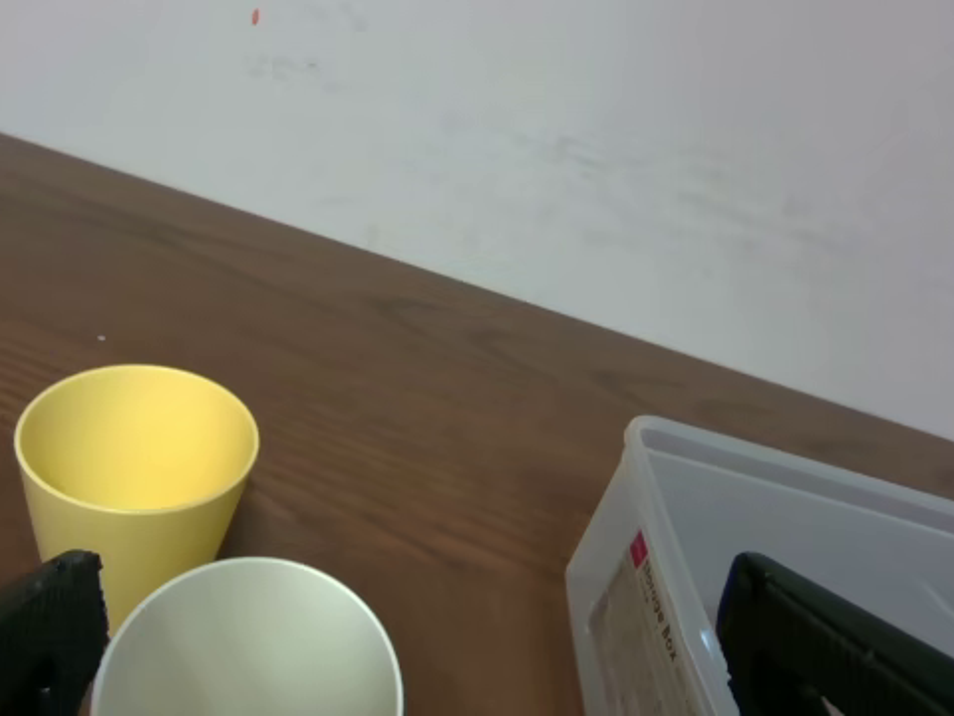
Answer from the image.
For the container at x=710, y=498 and the white cup at x=251, y=639, the object closer to the fingertips of the gripper is the white cup.
If the yellow cup at x=136, y=434 were picked up and set down at the container at x=710, y=498, it would have traveled across the image to the right.
Along the image's vertical axis, the yellow cup at x=136, y=434 is displaced from the white cup at x=251, y=639 in this direction: up.
